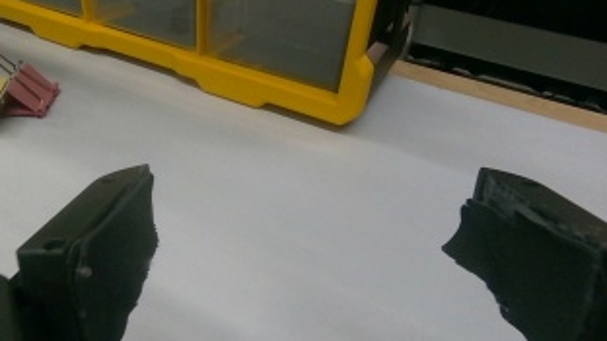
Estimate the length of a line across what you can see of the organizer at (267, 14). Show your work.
Physical span ≈ 33.7 cm
Edge pixels: (34, 30), (405, 30)
Span in pixels = 405 - 34 = 371 px
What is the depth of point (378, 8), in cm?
26.9
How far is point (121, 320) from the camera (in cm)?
7.9
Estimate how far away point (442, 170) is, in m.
0.280
